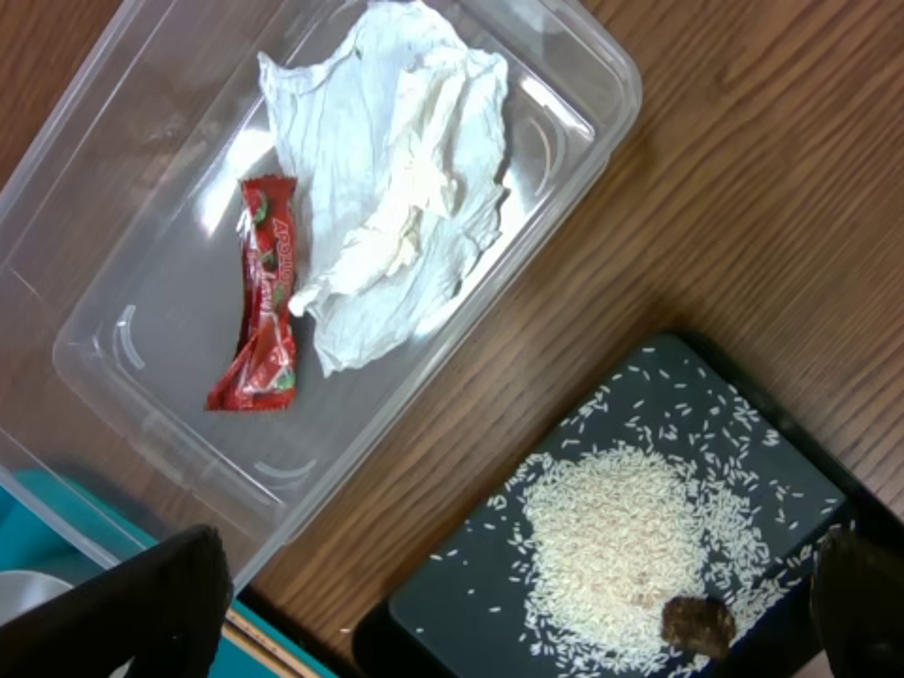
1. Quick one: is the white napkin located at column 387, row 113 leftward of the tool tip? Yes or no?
Yes.
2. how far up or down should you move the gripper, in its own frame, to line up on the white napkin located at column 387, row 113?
Up: 0.044 metres.
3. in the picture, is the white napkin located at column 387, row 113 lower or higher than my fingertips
Higher.
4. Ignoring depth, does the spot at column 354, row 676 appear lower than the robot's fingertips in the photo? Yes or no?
Yes.
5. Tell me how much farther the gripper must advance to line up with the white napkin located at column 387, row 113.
About 0.272 metres.
